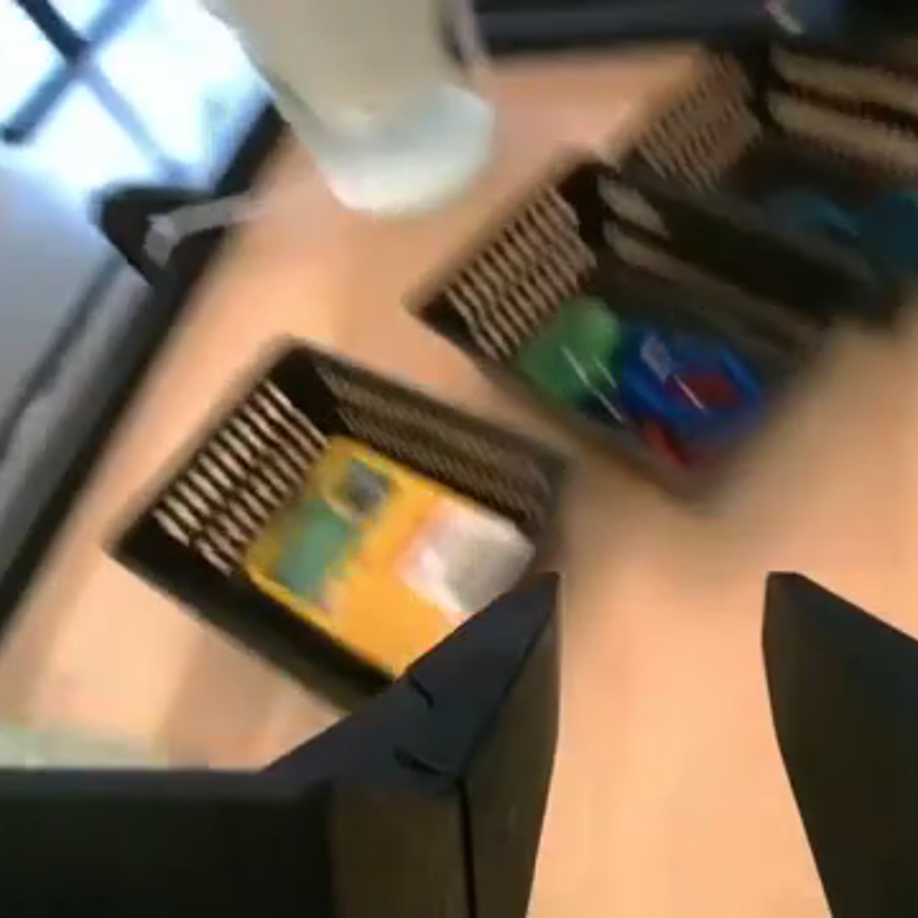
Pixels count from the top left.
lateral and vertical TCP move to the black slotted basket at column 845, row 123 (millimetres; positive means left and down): [-115, -76]
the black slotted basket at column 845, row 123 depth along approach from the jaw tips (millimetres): 334
